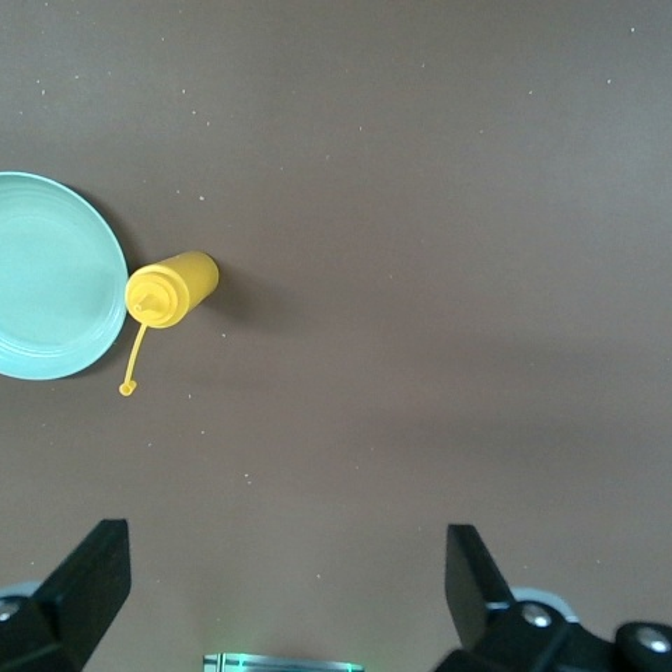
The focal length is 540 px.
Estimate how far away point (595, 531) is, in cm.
61.2
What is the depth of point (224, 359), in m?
0.556
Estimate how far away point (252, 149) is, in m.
0.505
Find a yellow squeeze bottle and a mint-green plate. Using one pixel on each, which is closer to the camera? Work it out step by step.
Yellow squeeze bottle: at (167, 287), depth ≈ 38.6 cm
Mint-green plate: at (21, 265), depth ≈ 52.5 cm
Compare the depths: 38.6 < 52.5
Closer to the camera: yellow squeeze bottle
